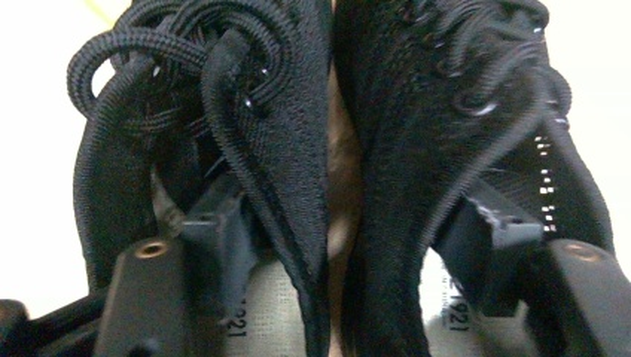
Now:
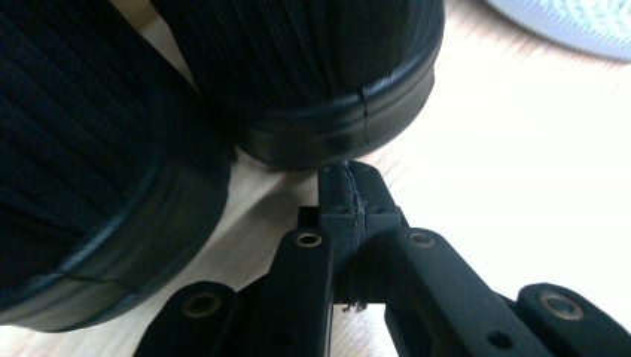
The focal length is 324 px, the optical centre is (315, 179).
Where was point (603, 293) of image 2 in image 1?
out of view
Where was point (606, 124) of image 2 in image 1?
out of view
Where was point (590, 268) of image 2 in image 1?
out of view
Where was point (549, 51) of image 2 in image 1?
out of view
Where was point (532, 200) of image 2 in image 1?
[613, 107]
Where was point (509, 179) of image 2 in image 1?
[598, 92]
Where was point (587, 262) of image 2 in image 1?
out of view
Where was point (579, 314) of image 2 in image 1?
on the gripper
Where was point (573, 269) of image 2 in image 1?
out of view
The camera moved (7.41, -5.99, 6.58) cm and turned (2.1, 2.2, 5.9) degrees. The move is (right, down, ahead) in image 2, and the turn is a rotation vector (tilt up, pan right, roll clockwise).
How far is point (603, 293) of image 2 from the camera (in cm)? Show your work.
Match in image 1: out of view, so can't triangulate
Estimated depth: about 12.1 cm
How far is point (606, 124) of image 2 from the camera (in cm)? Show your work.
Match in image 1: out of view, so can't triangulate
Estimated depth: about 13.4 cm
